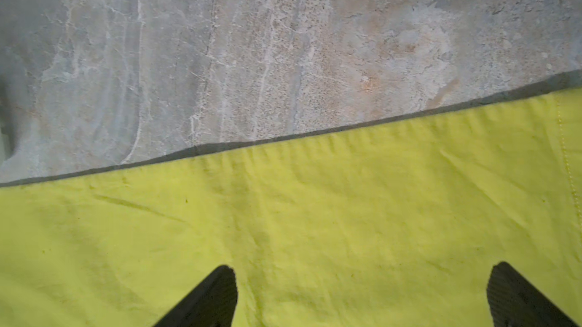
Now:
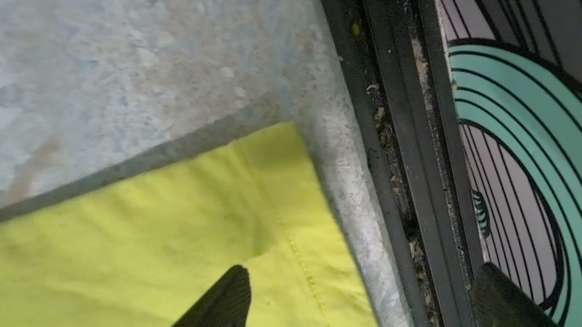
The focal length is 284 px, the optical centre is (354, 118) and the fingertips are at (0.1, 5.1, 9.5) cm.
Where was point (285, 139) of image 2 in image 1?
out of view
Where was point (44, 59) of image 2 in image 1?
[464, 41]
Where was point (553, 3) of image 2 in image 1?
out of view
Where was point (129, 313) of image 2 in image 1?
[465, 180]
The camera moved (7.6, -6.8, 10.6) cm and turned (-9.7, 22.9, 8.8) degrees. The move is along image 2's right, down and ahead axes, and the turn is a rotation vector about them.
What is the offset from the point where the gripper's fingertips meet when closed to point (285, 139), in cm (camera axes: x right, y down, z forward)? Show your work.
Match in image 1: out of view, so can't triangulate
Depth by eye ≈ 10.3 cm
Right of the camera = (x - centre x) × depth / focal length = (285 - 354) × 10.3 / 284 = -2.5 cm
Down from the camera = (y - centre y) × depth / focal length = (139 - 118) × 10.3 / 284 = 0.8 cm
From the fingertips = (right, down, depth) - fingertips = (-2.5, 0.8, 10.3) - (0.1, 5.1, 9.5) = (-2.6, -4.3, 0.8) cm
Between the fingers? no
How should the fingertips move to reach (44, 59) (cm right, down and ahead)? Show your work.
Match in image 1: (464, 41)
Lens distortion: small
Without the rotation = (464, 41) rotated by (9.7, -22.9, -8.8) degrees = (332, -15)
Shift in x = 332 - 44 = 288 px
Pixels from centre = 332 - 354 = -22 px
Depth = (focal length × move right - pixels from centre × move ahead) / shift = (284 × 7.6 - (-22) × 10.6) / 288 = (2158.4 - (-233.2)) / 288 = 2391.6 / 288 = 8.3 cm
Right of the camera = (x - centre x) × depth / focal length = (44 - 354) × 8.3 / 284 = -9.1 cm
Down from the camera = (y - centre y) × depth / focal length = (59 - 118) × 8.3 / 284 = -1.7 cm
From the fingertips = (right, down, depth) - fingertips = (-9.1, -1.7, 8.3) - (0.1, 5.1, 9.5) = (-9.2, -6.8, -1.2) cm
Between the fingers? no
